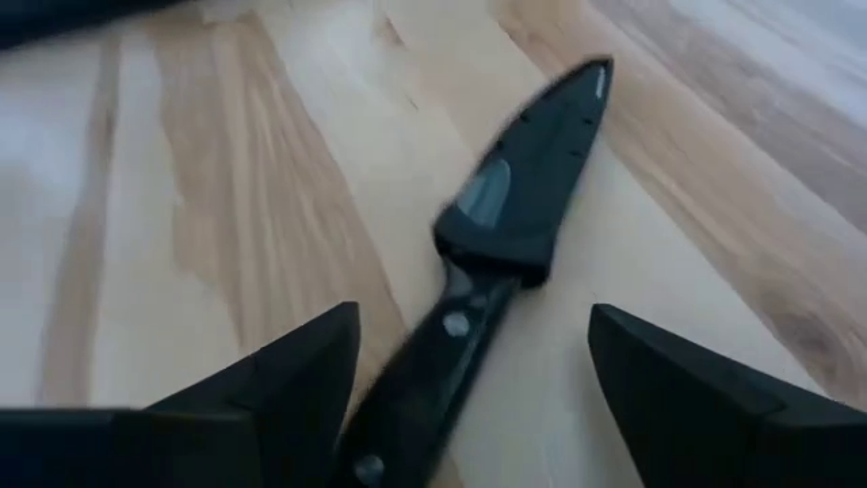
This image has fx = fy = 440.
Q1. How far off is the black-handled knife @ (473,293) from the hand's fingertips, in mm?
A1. 8

